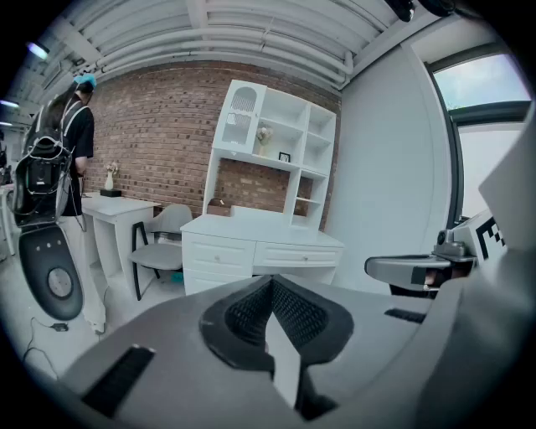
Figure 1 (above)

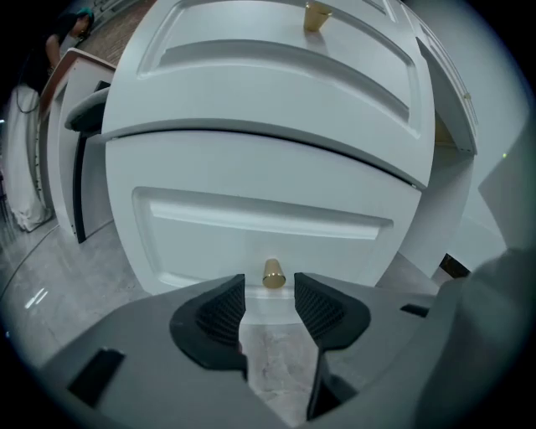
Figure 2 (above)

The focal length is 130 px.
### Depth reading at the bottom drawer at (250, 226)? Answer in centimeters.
10.2 centimeters.

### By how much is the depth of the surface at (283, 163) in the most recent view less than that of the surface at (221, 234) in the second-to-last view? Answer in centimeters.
53.5 centimeters.

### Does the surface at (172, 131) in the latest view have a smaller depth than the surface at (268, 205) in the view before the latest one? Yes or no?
Yes.

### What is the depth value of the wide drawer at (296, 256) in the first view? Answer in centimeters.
71.2 centimeters.

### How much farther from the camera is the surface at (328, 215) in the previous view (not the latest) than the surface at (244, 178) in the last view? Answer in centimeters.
139.0 centimeters.

